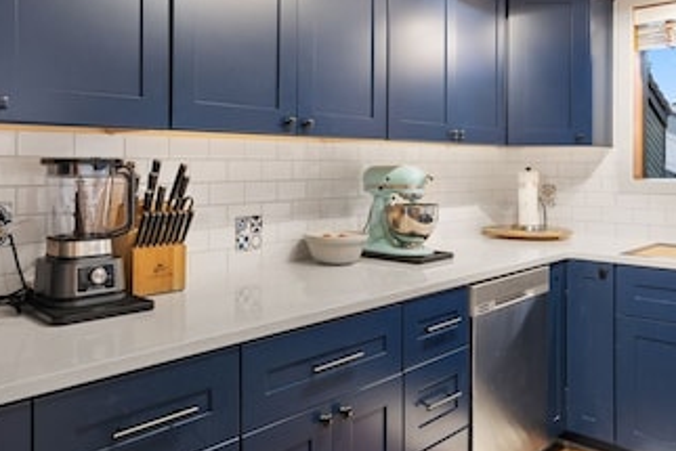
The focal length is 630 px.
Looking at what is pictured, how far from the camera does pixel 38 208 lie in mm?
1799

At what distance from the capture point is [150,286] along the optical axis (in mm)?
1865

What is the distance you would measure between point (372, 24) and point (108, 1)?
1114mm

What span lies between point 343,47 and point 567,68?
149 centimetres

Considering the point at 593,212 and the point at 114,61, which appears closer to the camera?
the point at 114,61

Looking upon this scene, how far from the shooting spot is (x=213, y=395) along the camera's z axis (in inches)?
59.3

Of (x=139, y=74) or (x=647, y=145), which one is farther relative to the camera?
(x=647, y=145)

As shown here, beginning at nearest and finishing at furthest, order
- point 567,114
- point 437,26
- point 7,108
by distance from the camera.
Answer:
point 7,108 → point 437,26 → point 567,114

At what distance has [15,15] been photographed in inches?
55.8

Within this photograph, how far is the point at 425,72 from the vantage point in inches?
106

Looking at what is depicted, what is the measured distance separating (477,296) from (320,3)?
47.4 inches

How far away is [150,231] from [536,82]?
7.31 feet

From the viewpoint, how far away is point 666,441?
279 cm

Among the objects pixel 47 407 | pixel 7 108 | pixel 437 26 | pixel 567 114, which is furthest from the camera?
pixel 567 114

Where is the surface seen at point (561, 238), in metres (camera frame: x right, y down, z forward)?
(1.16, 0.05, 3.34)

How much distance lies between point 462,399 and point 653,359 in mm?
1000

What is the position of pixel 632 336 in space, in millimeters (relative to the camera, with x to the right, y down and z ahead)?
(1277, 471, 2840)

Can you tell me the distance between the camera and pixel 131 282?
72.1 inches

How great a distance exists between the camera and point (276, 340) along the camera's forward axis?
5.38ft

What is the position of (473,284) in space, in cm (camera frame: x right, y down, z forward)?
(49, 21, 235)

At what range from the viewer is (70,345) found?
138 centimetres

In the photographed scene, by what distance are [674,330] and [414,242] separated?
3.82 feet

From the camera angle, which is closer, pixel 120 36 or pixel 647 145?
pixel 120 36
